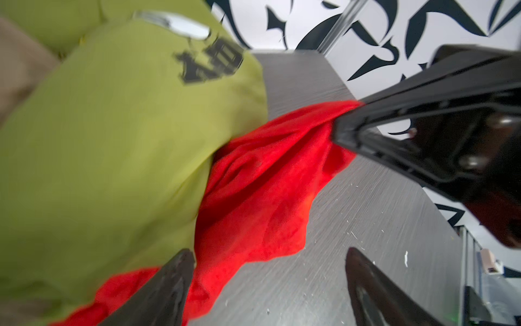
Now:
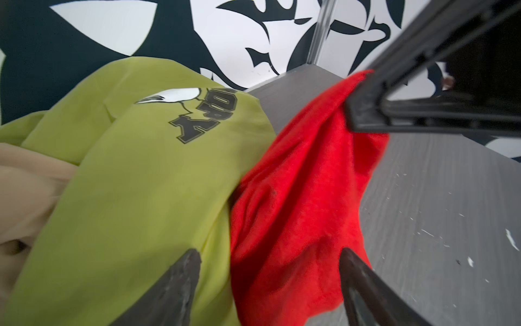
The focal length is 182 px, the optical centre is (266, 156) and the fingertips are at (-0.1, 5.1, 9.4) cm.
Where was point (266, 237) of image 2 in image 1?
[238, 194]
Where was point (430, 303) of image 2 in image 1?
[334, 282]
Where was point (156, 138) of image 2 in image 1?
[156, 66]
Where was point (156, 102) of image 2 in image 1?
[162, 27]
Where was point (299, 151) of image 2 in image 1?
[289, 140]
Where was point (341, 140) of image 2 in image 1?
[322, 144]
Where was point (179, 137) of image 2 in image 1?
[180, 75]
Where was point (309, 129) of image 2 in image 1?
[302, 126]
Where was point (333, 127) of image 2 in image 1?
[320, 133]
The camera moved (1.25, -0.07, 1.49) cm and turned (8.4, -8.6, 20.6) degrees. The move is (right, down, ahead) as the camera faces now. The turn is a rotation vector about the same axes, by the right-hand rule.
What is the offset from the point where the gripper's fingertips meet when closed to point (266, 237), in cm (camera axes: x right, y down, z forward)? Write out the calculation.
Same point in image 1: (238, 194)
Lens distortion: small
Without the rotation = (238, 194) rotated by (-8.4, 8.6, -20.6) degrees = (285, 225)
Disparity in x = 285 − 266 = 19 px
Pixels from centre = 285 − 266 = 19 px
Depth = (focal length × move right − pixels from centre × move ahead) ÷ disparity = (182 × 1.25 − 19 × 1.49) ÷ 19 = (227.5 − 28.31) ÷ 19 = 199.19 ÷ 19 = 10.5 cm
Right of the camera ≈ 0.0 cm
Down from the camera ≈ 4.4 cm
From the fingertips = (right, down, depth) − fingertips = (0.0, 4.4, 10.5) − (-0.1, 5.1, 9.4) = (0.1, -0.7, 1.1) cm
Would closing now pinch that exact spot? maybe
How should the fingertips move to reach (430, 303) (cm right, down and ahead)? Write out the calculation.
Same point in image 1: (334, 282)
Lens distortion: small
Without the rotation = (334, 282) rotated by (-8.4, 8.6, -20.6) degrees = (434, 295)
Disparity in y = 295 − 303 = -8 px, too small to triangulate
Depth ≈ 21.9 cm
Right of the camera ≈ 19.8 cm
Down from the camera ≈ 16.6 cm
From the fingertips = (right, down, depth) − fingertips = (19.8, 16.6, 21.9) − (-0.1, 5.1, 9.4) = (19.9, 11.5, 12.5) cm
Would closing now pinch that exact spot? no
